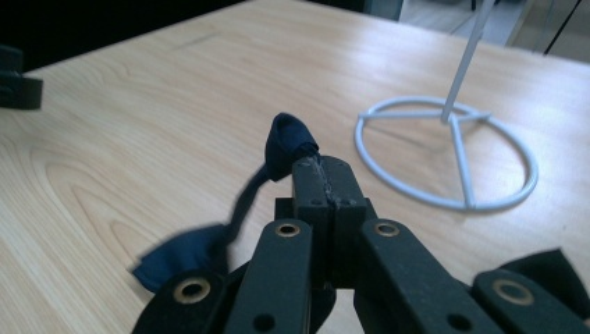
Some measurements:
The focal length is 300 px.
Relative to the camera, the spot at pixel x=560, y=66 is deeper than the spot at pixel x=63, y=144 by 11.7 cm.
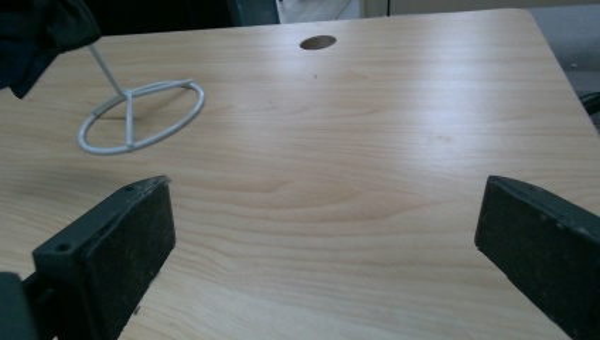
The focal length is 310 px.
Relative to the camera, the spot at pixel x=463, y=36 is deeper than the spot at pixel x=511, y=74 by 7.4 cm.
